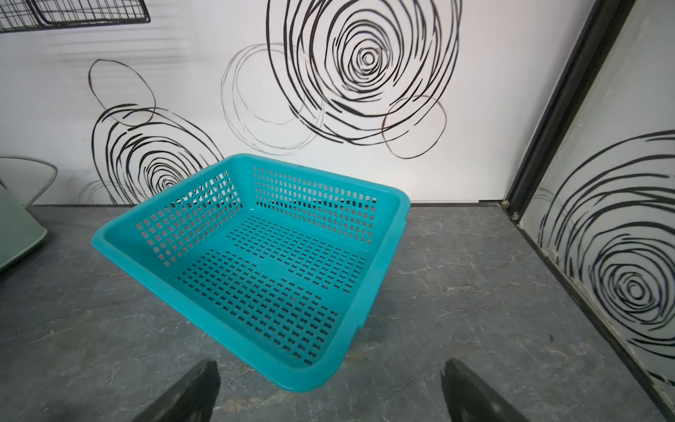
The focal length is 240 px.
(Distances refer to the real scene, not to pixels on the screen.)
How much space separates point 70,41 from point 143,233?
0.378 meters

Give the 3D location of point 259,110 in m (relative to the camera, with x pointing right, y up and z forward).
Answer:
(-0.140, 0.185, 0.471)

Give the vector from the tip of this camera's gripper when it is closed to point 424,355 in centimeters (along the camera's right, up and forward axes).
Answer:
(10.8, -10.5, 17.5)

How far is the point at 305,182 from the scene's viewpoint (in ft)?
1.334

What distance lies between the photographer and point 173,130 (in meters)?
0.502

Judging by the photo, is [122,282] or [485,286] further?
[122,282]

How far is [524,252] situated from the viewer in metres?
0.377

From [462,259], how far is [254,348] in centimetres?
33.1

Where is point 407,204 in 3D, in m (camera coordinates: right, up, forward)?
(0.101, 0.006, 0.310)

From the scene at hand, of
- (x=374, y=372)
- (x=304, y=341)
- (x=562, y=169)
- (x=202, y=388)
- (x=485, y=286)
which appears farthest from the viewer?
(x=562, y=169)

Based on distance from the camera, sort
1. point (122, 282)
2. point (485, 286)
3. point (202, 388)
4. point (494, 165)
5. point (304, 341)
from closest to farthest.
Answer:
point (202, 388)
point (304, 341)
point (485, 286)
point (122, 282)
point (494, 165)

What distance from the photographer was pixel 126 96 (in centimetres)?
46.9

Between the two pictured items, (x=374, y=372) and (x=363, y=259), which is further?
(x=363, y=259)

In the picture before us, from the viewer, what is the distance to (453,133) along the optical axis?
468mm

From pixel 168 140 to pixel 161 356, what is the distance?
1.342ft

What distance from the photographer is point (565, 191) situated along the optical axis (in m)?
0.398

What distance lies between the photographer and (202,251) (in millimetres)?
412

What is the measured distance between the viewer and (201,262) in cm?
39.3

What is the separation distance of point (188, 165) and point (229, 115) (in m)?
0.158

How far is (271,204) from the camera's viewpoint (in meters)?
0.468

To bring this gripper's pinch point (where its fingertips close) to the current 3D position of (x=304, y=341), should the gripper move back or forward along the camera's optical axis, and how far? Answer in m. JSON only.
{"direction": "forward", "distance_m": 0.193}

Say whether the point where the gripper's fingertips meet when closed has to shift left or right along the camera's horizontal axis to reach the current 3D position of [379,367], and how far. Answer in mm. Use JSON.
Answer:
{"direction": "right", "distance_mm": 55}

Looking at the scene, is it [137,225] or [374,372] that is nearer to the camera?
[374,372]

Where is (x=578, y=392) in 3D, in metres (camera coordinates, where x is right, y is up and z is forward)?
(0.250, -0.171, 0.237)

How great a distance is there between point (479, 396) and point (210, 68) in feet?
1.770

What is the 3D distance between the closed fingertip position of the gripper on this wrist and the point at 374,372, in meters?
0.208

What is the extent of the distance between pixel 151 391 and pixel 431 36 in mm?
597
